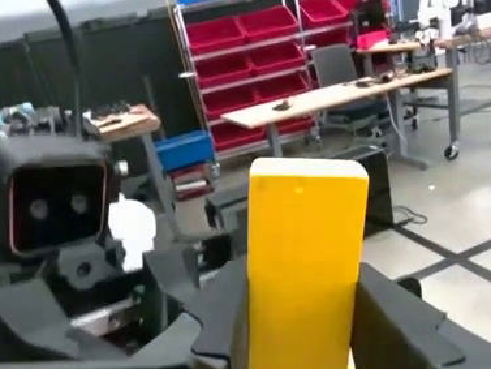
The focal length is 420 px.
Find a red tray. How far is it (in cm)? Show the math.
Position in the image: (266, 25)
Edge pixels: (240, 30), (295, 17)
Apparent size = √((295 − 240)² + (30 − 17)²) = 57 px
Real size ≈ 60.7 cm
Depth = focal length × real size ÷ apparent size = 420 × 60.7 ÷ 57 = 447.3 cm
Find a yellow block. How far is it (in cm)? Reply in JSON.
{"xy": [306, 217], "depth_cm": 8.4}
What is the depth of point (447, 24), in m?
3.317
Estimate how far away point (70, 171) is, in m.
0.189
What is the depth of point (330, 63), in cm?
390.5
